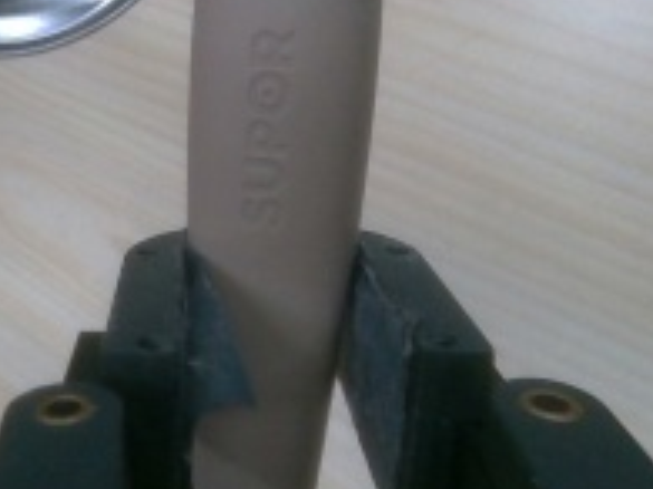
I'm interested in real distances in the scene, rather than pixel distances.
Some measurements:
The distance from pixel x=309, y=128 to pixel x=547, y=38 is 250 mm.
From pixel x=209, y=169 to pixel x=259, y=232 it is 10 mm.
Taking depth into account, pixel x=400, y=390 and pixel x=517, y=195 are 211 mm apart.
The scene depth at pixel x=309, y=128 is 89 mm.
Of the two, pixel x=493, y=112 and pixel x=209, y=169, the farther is pixel x=493, y=112.
